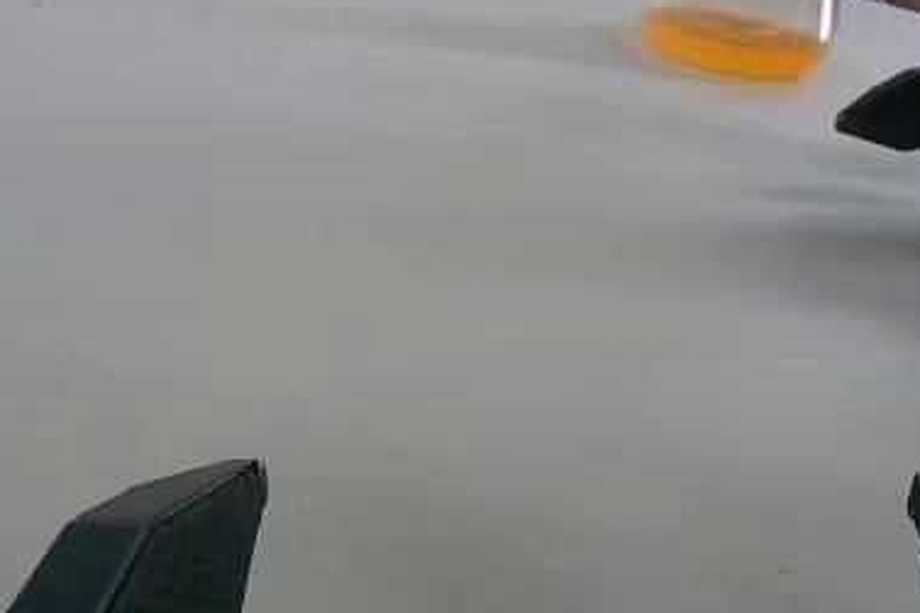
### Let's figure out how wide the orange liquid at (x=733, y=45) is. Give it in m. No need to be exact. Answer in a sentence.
The orange liquid at (x=733, y=45) measures 0.03 metres across.

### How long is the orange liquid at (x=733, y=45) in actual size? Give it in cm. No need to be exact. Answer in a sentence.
At full length, the orange liquid at (x=733, y=45) measures close to 9 centimetres.

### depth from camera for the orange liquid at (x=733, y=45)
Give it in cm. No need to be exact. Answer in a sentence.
From the viewpoint of this photo, the orange liquid at (x=733, y=45) is 47 centimetres away.

